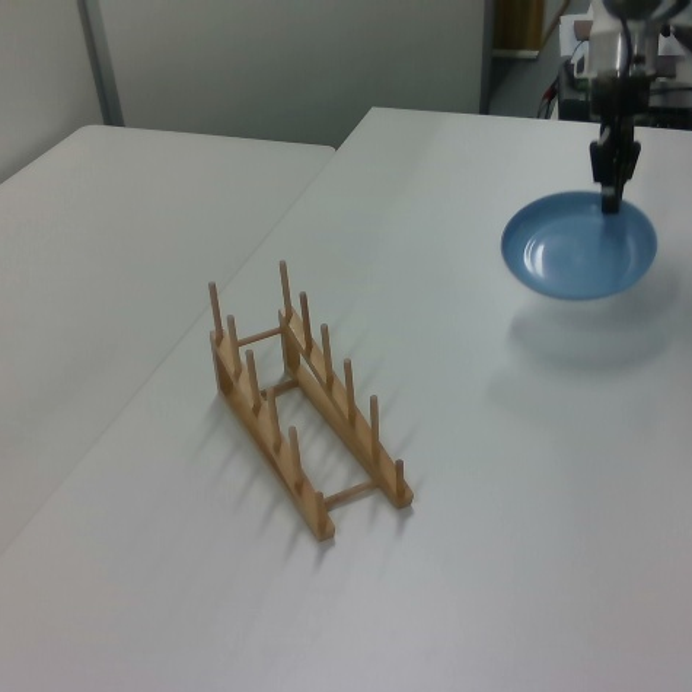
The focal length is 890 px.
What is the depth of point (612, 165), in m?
1.174
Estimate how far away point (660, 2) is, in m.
1.016
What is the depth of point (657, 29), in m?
1.148
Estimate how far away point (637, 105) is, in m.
1.164
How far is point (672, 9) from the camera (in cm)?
104.3
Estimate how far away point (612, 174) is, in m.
1.179
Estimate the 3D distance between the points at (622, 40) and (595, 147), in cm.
13.8
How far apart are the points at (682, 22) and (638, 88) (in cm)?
9.8
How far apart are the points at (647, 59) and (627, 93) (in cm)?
4.9
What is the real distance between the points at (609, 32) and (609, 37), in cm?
0.6
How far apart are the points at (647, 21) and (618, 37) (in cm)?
8.4
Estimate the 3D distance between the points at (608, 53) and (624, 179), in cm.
17.1
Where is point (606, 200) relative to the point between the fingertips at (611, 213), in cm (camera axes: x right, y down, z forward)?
-1.1, -1.5, -1.6
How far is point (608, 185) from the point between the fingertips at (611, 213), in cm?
4.3
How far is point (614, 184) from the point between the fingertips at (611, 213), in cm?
4.4
